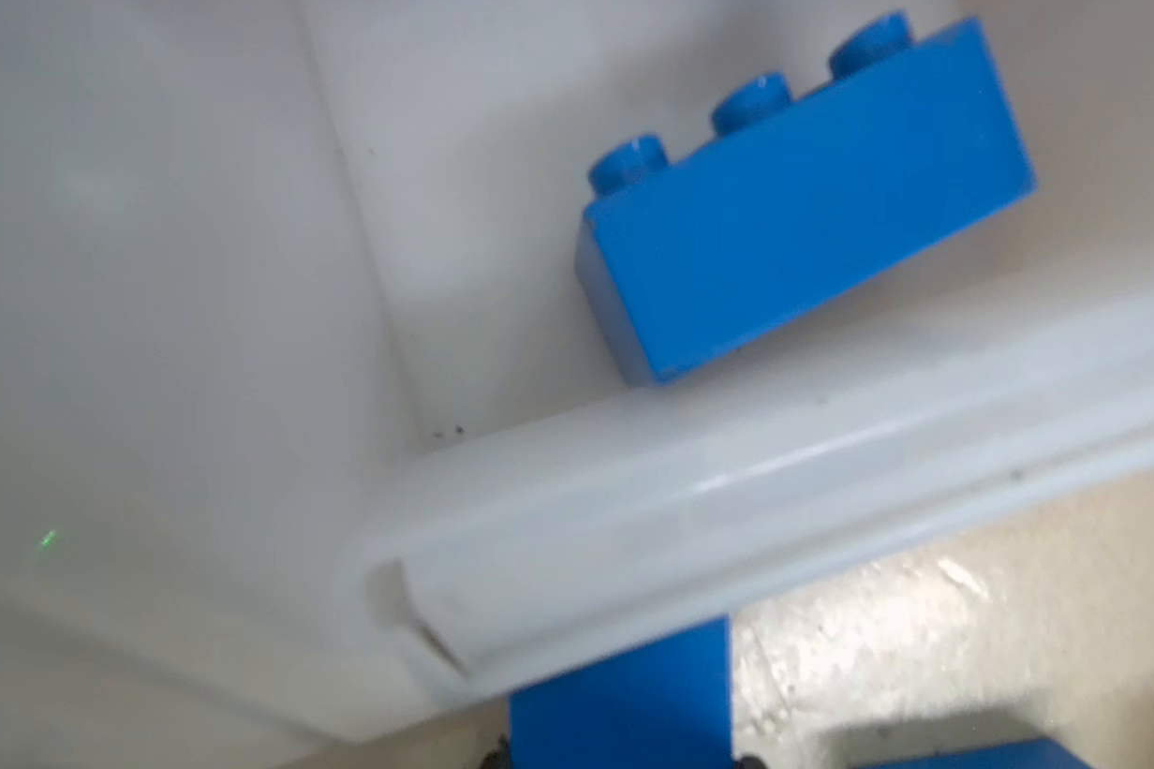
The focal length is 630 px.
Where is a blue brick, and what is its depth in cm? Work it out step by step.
Position in the image: (835, 179)
Endpoints: (745, 85), (845, 290)
Apparent size = √((845 - 745)² + (290 - 85)²) = 228 px
Physical size ≈ 2.4 cm
Distance = focal length · physical size / apparent size = 630 · 2.4 / 228 = 6.6 cm
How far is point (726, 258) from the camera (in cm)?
6.7
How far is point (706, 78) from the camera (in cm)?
9.3
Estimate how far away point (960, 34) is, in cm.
6.9
